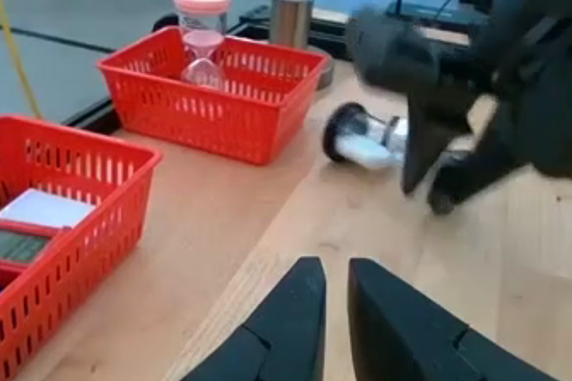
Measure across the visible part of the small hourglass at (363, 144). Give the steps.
Physical span ≈ 3.9 cm
Endpoints: (359, 164), (370, 114)
Span in the image = √((370 − 359)² + (164 − 114)²) = 51 px
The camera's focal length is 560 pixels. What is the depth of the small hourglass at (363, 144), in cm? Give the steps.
Distance from the camera = focal length × physical span / span in the image = 560 × 3.9 / 51 = 42.8 cm
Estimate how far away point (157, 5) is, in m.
3.52
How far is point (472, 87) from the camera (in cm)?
26.9
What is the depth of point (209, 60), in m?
0.45
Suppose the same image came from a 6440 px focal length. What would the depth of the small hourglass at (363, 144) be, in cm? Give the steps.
Distance from the camera = focal length × physical span / span in the image = 6440 × 3.9 / 51 = 492.5 cm
